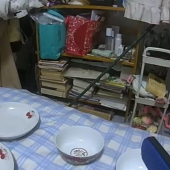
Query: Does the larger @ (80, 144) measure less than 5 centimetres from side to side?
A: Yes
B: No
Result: B
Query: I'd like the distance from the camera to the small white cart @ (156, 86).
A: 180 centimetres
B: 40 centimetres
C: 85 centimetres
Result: C
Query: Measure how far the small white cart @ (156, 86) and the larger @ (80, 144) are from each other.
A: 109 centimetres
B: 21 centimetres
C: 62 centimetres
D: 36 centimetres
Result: C
